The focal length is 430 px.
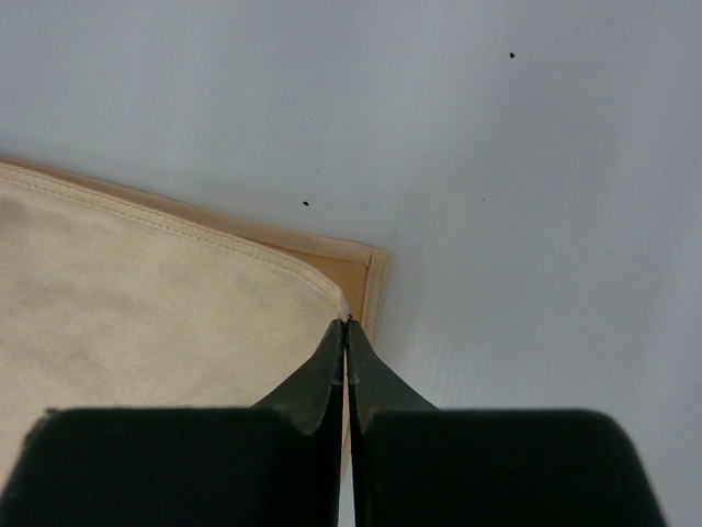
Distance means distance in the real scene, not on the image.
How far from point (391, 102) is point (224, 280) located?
103 mm

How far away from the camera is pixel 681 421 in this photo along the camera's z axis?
0.210 metres

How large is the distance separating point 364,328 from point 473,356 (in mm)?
52

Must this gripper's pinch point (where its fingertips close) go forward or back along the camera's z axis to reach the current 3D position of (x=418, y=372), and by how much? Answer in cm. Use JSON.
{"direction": "forward", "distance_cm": 4.5}

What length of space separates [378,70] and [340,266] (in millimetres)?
83

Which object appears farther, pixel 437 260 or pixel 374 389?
pixel 437 260

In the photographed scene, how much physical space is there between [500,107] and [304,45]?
87 millimetres

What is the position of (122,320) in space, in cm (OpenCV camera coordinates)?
(-9.8, 2.4, 18.4)

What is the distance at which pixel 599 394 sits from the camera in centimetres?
20.4

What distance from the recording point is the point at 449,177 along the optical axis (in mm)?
186

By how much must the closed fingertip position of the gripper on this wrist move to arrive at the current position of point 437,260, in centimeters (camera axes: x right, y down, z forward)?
(4.1, -2.2, 4.0)

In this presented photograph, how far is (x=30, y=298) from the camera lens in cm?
18.1

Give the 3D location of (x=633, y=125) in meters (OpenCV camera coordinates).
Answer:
(0.128, -0.062, 0.191)

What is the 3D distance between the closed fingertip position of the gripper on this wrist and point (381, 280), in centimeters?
4.4

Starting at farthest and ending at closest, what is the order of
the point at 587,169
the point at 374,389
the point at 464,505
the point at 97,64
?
the point at 587,169
the point at 97,64
the point at 374,389
the point at 464,505

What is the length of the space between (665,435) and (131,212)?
27.1cm

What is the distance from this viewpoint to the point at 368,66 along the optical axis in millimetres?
177

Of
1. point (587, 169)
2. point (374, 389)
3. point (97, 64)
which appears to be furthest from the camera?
point (587, 169)

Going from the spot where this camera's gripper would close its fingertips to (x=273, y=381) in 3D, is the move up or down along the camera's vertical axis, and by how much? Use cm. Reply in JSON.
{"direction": "down", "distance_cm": 3.1}

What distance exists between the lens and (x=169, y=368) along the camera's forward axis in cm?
18.8

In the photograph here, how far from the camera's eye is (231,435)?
3.2 centimetres

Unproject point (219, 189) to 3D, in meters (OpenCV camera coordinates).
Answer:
(-0.053, -0.031, 0.177)

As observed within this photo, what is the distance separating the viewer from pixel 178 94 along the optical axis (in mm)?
171

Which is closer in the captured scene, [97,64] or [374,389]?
[374,389]

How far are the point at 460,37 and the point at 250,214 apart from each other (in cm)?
11.5

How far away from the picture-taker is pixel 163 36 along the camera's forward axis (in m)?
0.168
